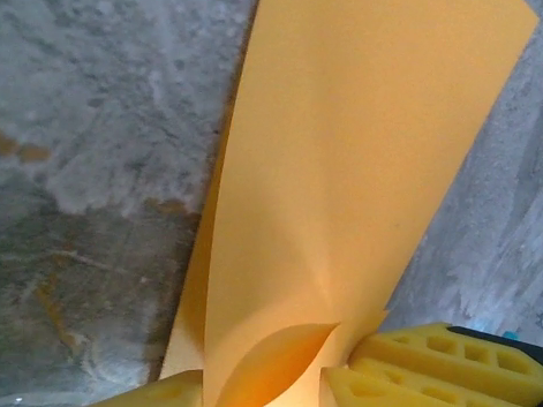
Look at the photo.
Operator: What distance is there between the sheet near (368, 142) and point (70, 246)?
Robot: around 7 centimeters
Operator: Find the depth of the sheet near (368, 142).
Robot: around 10 centimeters
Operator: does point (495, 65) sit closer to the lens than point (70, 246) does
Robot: no
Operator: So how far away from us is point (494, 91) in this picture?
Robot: around 14 centimeters
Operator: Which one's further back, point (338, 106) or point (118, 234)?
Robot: point (338, 106)
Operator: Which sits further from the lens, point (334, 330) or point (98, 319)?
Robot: point (334, 330)
